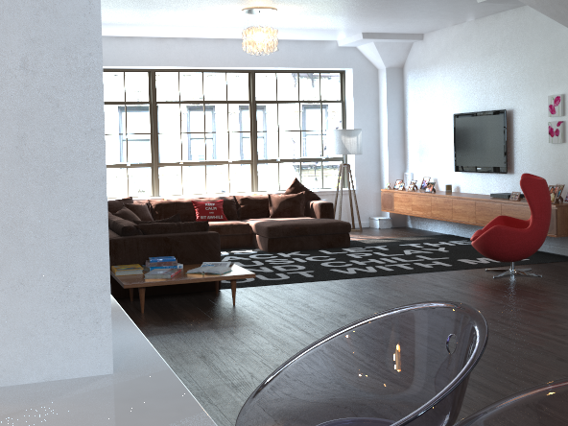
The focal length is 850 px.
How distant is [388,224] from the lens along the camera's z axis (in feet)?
44.0

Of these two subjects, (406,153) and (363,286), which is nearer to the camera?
(363,286)

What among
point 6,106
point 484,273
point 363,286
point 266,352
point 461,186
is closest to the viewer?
point 6,106

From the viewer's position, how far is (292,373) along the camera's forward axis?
6.04ft

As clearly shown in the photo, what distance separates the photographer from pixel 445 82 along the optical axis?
12166 mm

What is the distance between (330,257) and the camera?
399 inches

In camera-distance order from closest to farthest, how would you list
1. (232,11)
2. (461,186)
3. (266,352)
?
(266,352)
(232,11)
(461,186)

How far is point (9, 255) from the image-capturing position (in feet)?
5.90

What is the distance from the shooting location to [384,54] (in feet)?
43.0

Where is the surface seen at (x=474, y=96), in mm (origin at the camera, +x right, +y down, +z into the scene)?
(2596, -1588, 11446)

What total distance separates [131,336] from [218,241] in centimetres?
580

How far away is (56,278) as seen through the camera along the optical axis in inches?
72.0

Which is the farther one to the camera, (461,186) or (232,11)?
(461,186)

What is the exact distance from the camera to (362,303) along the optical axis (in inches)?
283

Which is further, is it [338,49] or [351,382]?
[338,49]

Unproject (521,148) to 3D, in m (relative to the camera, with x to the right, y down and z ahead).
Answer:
(2.96, -0.81, 10.47)

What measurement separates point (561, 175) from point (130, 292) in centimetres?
516

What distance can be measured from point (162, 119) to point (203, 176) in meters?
1.08

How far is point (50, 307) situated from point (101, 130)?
0.39 meters

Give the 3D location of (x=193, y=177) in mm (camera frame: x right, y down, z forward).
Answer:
(-1395, -544, 13181)

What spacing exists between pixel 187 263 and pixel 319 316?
67.6 inches

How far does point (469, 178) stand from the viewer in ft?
38.4

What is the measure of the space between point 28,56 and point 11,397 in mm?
694
